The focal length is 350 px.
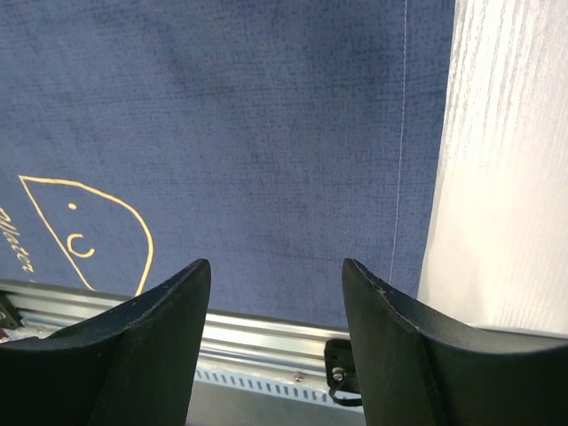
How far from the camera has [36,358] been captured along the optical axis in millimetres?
43

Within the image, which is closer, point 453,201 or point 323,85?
point 323,85

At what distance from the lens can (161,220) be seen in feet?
0.936

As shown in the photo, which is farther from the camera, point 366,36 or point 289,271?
point 289,271

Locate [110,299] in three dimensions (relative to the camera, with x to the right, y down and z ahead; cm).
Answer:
(-19.0, 9.1, 37.7)

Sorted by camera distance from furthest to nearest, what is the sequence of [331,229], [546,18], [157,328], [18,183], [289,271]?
[18,183] > [289,271] > [331,229] > [546,18] > [157,328]

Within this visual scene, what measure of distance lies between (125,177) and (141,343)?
0.220 metres

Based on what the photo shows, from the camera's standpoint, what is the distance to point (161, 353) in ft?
0.288

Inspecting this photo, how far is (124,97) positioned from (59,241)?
0.191 m

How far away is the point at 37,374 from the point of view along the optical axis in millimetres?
46

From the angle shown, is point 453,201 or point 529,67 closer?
point 529,67

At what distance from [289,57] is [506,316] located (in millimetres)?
237

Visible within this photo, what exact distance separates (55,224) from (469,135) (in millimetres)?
346

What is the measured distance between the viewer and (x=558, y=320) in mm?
245

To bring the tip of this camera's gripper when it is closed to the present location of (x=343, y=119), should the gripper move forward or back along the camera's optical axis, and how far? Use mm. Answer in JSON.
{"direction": "forward", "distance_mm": 50}

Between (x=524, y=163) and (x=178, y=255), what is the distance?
261 mm

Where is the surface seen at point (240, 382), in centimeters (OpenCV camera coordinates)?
(-5.1, 19.4, 40.4)

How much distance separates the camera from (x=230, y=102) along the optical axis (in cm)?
21.1

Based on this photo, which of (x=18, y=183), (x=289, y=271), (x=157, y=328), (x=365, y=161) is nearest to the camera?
(x=157, y=328)

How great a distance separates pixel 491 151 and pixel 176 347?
187mm

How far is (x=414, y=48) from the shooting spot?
17.0 centimetres

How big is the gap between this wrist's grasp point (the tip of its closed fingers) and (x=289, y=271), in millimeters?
134

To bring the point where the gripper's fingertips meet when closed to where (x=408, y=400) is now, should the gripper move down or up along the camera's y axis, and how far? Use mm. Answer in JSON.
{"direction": "down", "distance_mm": 20}

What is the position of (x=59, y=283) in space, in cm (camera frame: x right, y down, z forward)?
(-25.0, 7.5, 38.2)

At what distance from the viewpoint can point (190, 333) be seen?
0.115 metres

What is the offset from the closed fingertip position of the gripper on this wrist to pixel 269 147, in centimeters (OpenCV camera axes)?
(-0.6, -6.4, 7.3)

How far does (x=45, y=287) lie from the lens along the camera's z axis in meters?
0.398
